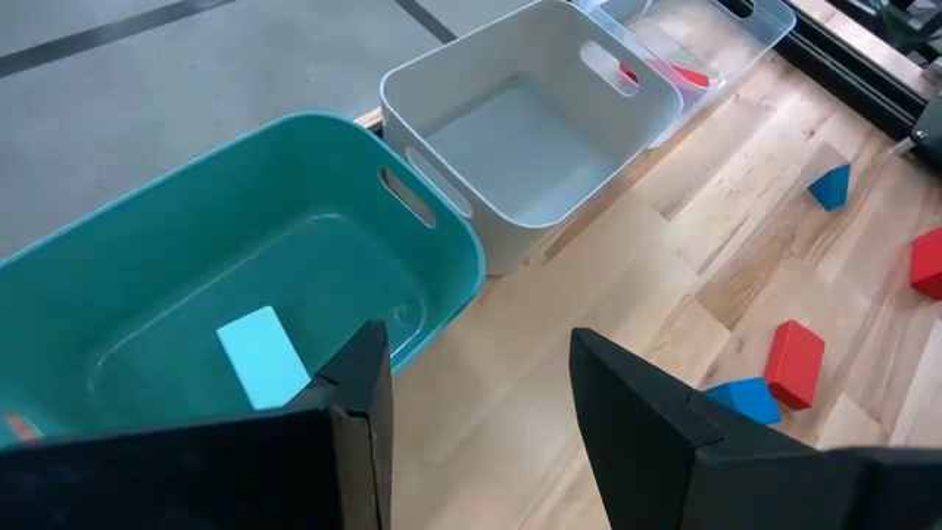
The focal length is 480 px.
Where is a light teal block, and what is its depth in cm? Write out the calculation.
Position in the image: (264, 354)
Endpoints: (236, 374), (292, 346)
Size in the image = sqrt((292 - 236)^2 + (374 - 346)^2) = 63 px
Real size: about 3.0 cm
Depth = focal length * real size / size in the image = 480 * 3.0 / 63 = 22.9 cm
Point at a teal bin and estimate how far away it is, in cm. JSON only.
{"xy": [221, 280], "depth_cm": 28.8}
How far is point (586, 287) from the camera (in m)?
0.35
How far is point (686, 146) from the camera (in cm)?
44.7
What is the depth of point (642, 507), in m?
0.07
